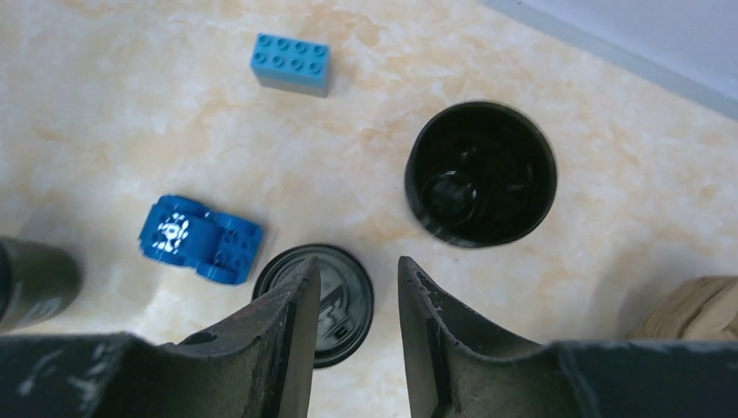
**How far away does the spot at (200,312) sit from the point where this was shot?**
328 mm

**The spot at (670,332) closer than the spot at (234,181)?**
yes

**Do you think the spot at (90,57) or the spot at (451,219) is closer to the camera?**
the spot at (451,219)

